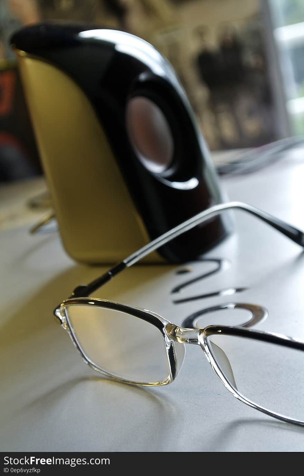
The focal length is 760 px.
From the camera's point of view, is the black speaker or the eyeglass nose bridge farther away?
a: the black speaker
b: the eyeglass nose bridge
-> a
Tell me how far it is between the eyeglass nose bridge @ (183, 334) and the glossy black plastic housing @ (111, 97).
a: 0.69 meters
b: 0.19 meters
c: 0.36 meters
d: 1.33 meters
-> b
I'd like the distance from the camera to the glossy black plastic housing.
a: 0.47 meters
b: 0.05 meters
c: 0.11 meters
d: 0.22 meters
-> a
